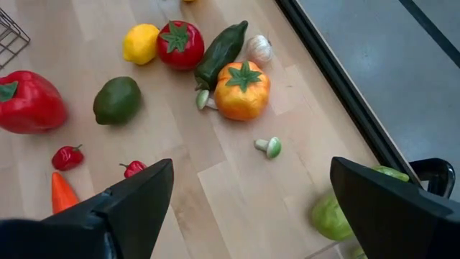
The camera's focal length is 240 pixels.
Which edge of the green fruit at [117, 100], right or left as the camera sees it, should a person grab to hold it at the end nearest the gripper? -> Right.
Should a gripper that must stay clear of the yellow lemon at [139, 42] avoid moving right from the cucumber at [223, 51], as seen by the camera? -> No.
If you extend the line from the cucumber at [223, 51] through the yellow lemon at [139, 42] beyond the yellow lemon at [139, 42], does it keep heading right or left horizontally? -> Left.
Suppose you tipped the photo onto its side so its top edge faced right. Which of the tomato at [180, 42] or the green fruit at [117, 100] would sit nearer the left edge? -> The green fruit.
